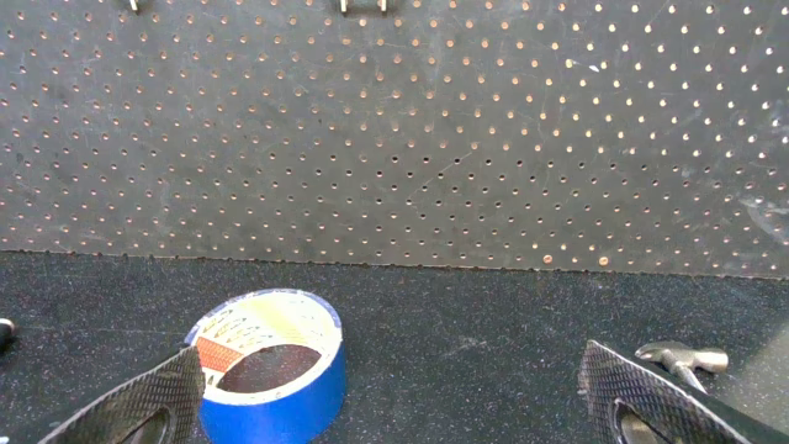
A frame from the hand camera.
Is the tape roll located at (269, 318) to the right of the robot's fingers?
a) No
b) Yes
a) No
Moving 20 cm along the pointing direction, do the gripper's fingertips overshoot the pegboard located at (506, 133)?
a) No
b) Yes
a) No
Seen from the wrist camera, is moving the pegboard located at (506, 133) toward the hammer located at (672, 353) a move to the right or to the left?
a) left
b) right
b) right
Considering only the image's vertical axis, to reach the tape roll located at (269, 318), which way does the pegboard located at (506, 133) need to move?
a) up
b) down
b) down
